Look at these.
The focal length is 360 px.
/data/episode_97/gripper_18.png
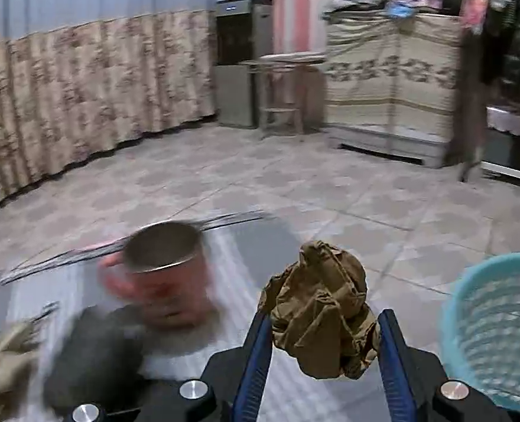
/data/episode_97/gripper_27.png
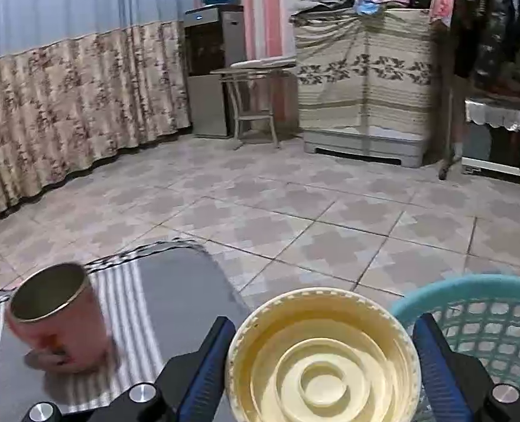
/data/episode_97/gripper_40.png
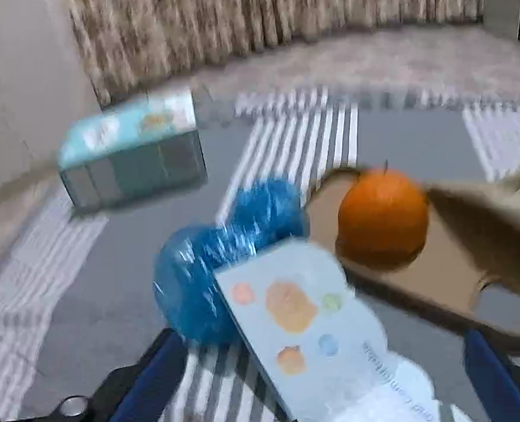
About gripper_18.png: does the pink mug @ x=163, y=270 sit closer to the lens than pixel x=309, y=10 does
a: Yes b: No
a
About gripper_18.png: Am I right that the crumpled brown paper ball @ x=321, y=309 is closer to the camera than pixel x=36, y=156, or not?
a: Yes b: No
a
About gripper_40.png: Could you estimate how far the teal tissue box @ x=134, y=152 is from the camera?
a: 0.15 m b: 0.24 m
b
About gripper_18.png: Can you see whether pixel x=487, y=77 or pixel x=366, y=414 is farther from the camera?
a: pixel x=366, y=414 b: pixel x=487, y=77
b
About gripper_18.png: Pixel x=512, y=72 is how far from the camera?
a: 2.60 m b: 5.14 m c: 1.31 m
c
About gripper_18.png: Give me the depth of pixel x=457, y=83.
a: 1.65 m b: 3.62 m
a
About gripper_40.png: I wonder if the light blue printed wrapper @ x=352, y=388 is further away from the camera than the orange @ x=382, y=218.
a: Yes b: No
b
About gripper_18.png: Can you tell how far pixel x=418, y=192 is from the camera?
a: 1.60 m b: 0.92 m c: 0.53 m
a
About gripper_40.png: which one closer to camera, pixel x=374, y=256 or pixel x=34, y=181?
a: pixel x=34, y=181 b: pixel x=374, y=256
b
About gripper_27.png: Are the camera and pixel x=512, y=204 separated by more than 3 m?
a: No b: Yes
a
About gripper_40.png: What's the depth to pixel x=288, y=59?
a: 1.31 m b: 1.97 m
b
